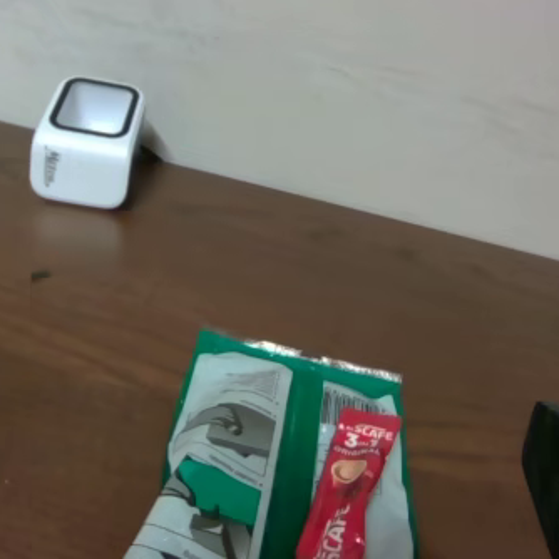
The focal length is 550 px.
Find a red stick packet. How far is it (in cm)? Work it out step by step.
Location: (333, 534)
Edges: (320, 479), (370, 493)
Size in the image = sqrt((370 - 320)**2 + (493 - 479)**2) = 52 px
True size ~ 2.4 cm
Depth = focal length * true size / size in the image = 550 * 2.4 / 52 = 25.4 cm
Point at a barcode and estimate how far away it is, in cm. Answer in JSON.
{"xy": [337, 400], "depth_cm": 32.4}
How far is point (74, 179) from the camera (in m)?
0.49
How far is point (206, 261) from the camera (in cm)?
46.4
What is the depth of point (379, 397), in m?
0.34
